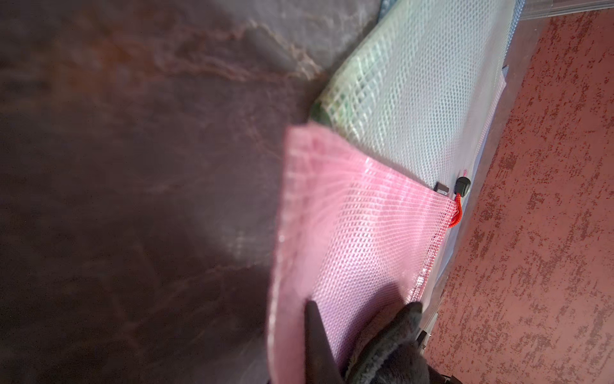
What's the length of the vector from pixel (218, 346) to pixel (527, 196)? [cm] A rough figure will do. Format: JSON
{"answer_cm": 75}
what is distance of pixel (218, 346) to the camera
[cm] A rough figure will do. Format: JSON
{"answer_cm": 7}
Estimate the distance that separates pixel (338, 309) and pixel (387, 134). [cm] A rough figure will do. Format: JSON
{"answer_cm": 9}
